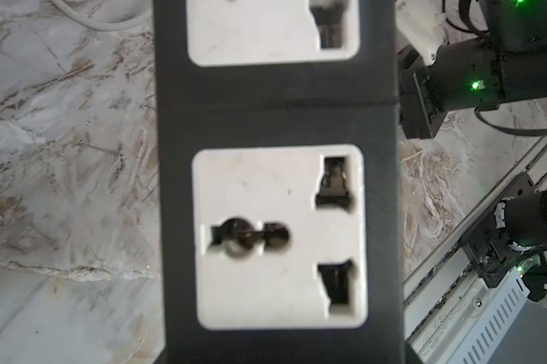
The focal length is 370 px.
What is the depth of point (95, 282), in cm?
27.9
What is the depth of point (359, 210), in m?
0.066
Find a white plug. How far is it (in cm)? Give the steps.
Pixel: (279, 201)
Opposite edges: (195, 240), (365, 235)
Apparent span = √((365 − 195)² + (240 − 235)²) = 170 px
True span ≈ 3.1 cm
Depth = focal length × true span ÷ apparent span = 370 × 3.1 ÷ 170 = 6.7 cm
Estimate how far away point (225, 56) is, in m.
0.065
